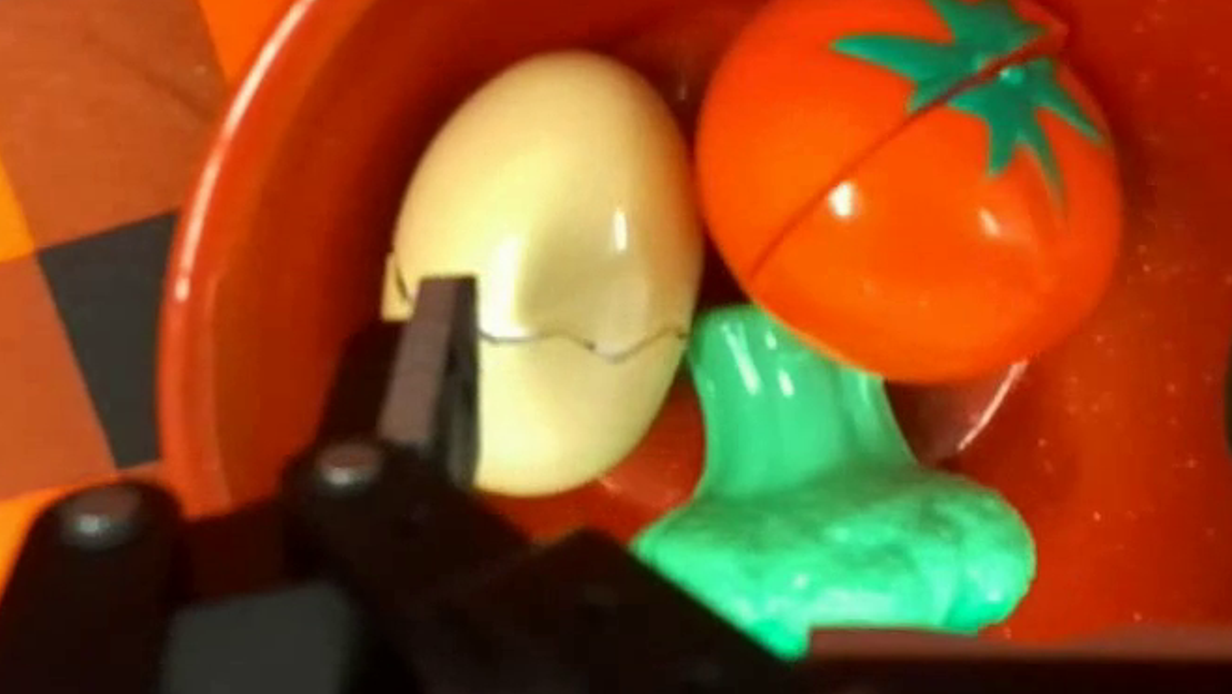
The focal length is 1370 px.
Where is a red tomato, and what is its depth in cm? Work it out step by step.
Position in the image: (909, 186)
Edges: (722, 257), (1087, 90)
Apparent size = sqrt((1087 - 722)^2 + (257 - 90)^2) = 401 px
Actual size: about 5.2 cm
Distance = focal length * actual size / apparent size = 1370 * 5.2 / 401 = 17.8 cm
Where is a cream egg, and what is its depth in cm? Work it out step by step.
Position in the image: (552, 191)
Edges: (394, 240), (692, 304)
Apparent size = sqrt((692 - 394)^2 + (304 - 240)^2) = 305 px
Actual size: about 4.3 cm
Distance = focal length * actual size / apparent size = 1370 * 4.3 / 305 = 19.3 cm
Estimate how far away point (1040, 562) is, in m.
0.22
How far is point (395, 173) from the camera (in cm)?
20.5
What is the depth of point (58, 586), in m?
0.10
